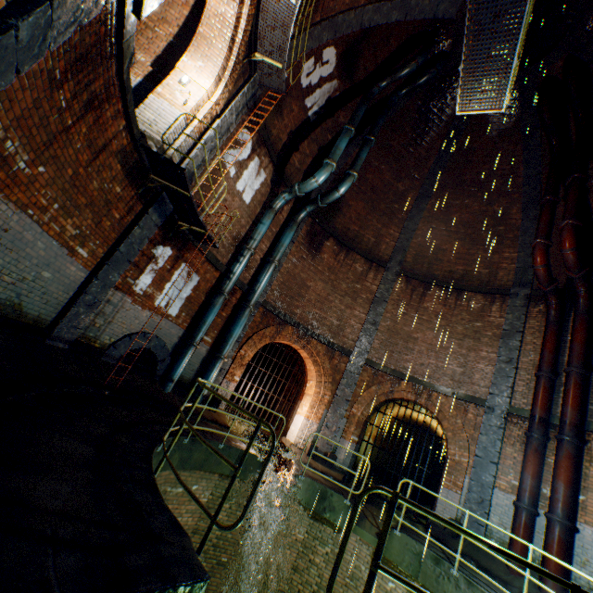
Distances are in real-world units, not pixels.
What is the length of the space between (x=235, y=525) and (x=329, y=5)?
1415cm

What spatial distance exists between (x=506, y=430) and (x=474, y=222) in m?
9.52

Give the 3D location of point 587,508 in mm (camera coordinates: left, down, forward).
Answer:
(-7859, 5710, 7996)

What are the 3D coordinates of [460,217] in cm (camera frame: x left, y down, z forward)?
(-834, -402, 1503)

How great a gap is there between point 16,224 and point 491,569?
13.2 metres

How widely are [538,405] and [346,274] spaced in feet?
28.6

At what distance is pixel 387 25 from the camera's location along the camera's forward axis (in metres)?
11.6

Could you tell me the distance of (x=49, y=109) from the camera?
147 inches

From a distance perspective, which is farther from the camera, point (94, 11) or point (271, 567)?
point (271, 567)

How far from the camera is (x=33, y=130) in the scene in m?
3.70

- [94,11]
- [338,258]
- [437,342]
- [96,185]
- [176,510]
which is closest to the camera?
[94,11]

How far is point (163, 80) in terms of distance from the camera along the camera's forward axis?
26.1ft

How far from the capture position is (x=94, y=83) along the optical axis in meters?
4.22

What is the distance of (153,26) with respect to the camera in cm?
787

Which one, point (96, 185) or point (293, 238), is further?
point (293, 238)

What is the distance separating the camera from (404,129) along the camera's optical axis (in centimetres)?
1468

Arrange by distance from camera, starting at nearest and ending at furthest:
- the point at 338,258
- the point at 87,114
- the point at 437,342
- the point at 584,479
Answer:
the point at 87,114 → the point at 584,479 → the point at 437,342 → the point at 338,258

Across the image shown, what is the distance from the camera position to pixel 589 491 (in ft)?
26.7

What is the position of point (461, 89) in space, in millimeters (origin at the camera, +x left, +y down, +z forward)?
(-4053, -5075, 7266)

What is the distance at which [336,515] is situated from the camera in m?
8.41

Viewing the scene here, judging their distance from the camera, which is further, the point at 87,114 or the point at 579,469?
the point at 579,469

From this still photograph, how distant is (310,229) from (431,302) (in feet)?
22.1

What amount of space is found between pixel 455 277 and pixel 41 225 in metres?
15.3
